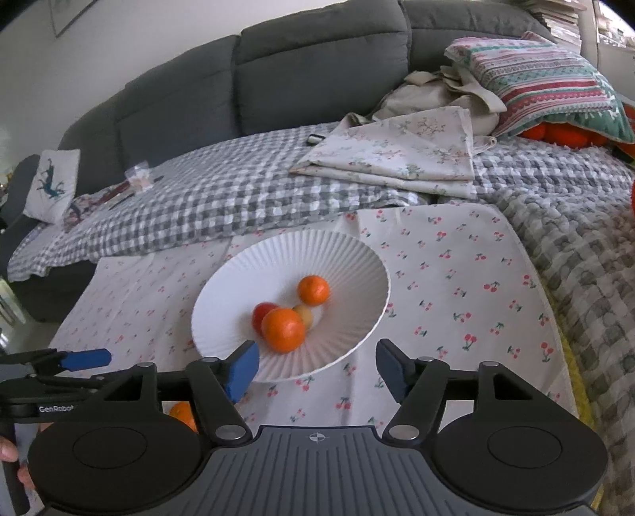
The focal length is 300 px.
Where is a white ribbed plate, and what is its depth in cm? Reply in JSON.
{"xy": [341, 254], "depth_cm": 34.7}
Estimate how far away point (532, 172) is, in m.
0.379
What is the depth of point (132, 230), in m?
0.540
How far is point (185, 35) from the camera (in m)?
0.870
